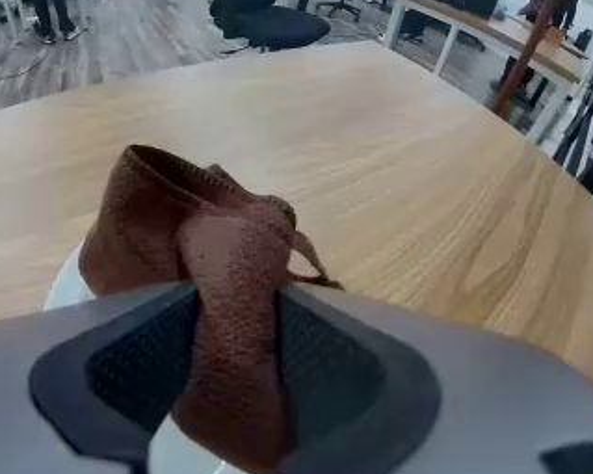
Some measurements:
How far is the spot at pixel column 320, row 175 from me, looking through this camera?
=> It's 23.3 centimetres away.
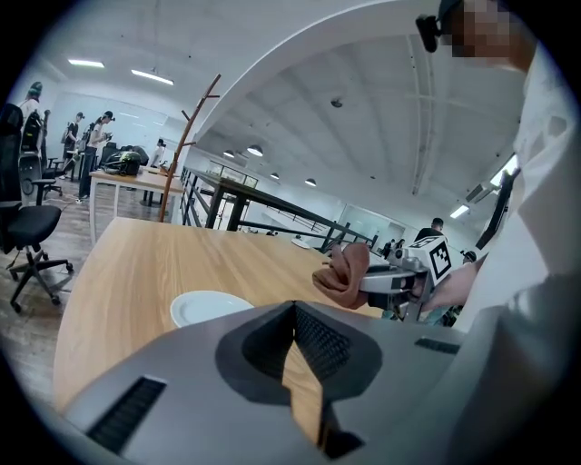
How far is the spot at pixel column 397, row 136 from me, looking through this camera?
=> It's 237.0 centimetres away.
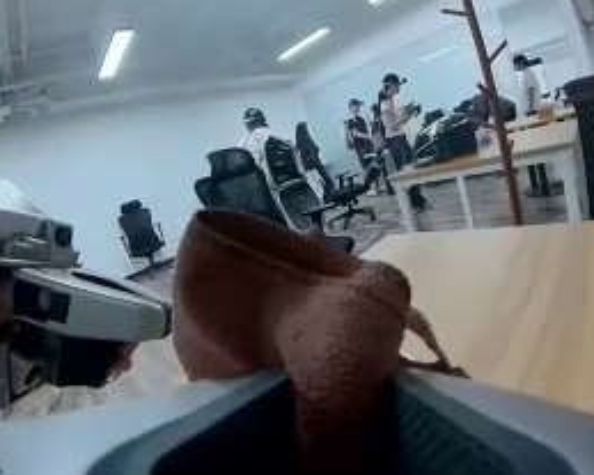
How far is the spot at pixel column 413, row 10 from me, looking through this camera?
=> It's 459.7 centimetres away.
